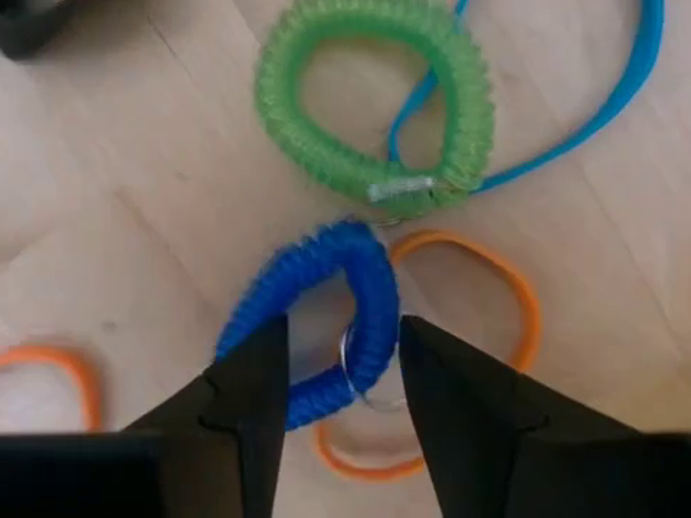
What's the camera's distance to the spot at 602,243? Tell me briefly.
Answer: Depth: 11.6cm.
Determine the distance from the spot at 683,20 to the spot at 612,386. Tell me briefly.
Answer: Roughly 8.6cm.
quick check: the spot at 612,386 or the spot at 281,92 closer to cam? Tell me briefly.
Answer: The spot at 281,92, I think.
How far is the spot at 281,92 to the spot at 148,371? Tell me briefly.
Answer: Best guess: 7.8cm.
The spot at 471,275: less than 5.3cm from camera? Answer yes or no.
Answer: No
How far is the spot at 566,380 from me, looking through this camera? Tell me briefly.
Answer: It's roughly 12.3cm from the lens.
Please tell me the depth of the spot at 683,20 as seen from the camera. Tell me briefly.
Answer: The camera is 10.6cm from the spot at 683,20.
